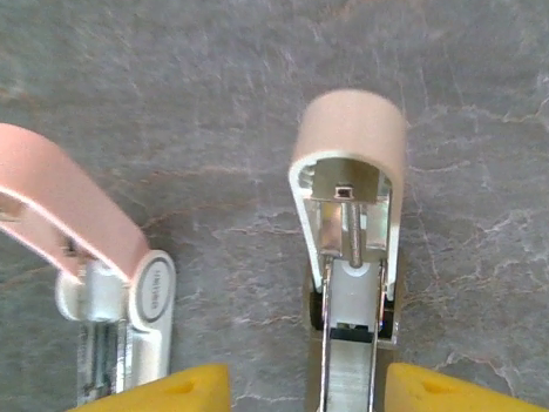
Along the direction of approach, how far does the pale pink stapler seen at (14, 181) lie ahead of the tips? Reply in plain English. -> The approach depth from the fingertips to the pale pink stapler seen at (14, 181) is about 2.0 centimetres.
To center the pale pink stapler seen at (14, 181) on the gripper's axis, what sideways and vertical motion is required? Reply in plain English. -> To center the pale pink stapler seen at (14, 181) on the tool axis, the gripper moves 6.2 centimetres left and 3.7 centimetres up.
